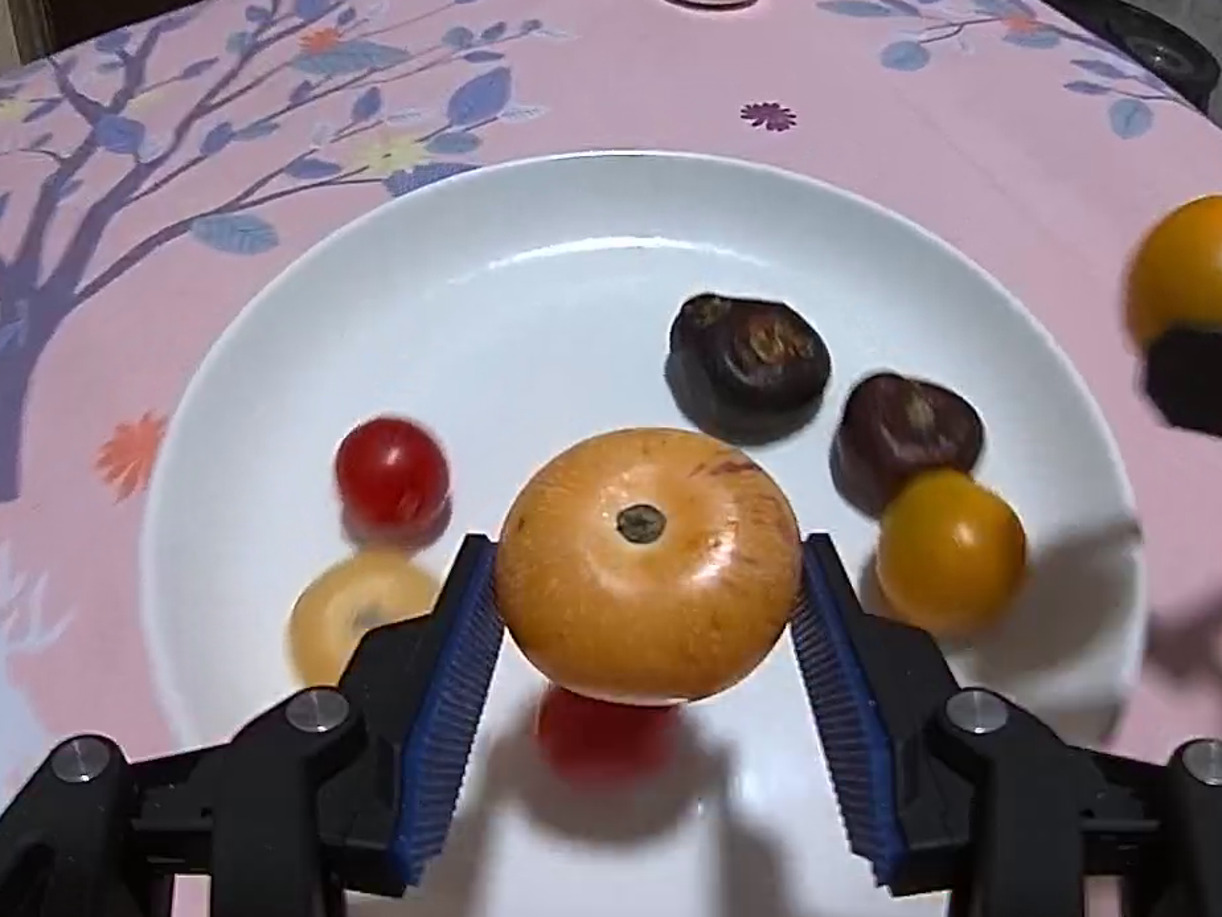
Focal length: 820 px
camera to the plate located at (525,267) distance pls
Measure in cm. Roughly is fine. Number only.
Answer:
27
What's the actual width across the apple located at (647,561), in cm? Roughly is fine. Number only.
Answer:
4
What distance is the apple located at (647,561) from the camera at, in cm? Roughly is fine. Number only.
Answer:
10
